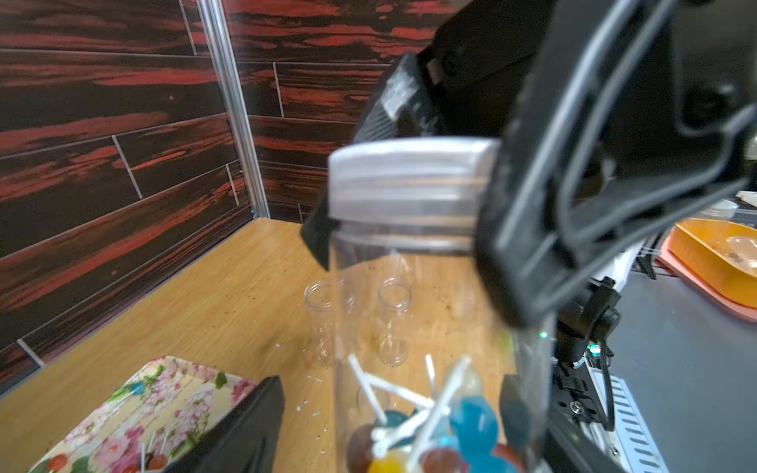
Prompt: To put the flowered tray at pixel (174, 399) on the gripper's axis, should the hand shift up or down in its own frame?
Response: In the gripper's own frame, pointing straight at the flowered tray at pixel (174, 399) requires the gripper to move down.

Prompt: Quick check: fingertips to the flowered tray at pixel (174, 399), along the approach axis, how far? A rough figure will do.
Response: Projected onto the approach axis, the distance from the fingertips to the flowered tray at pixel (174, 399) comes to 6 in.

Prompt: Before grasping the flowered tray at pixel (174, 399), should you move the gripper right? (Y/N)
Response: N

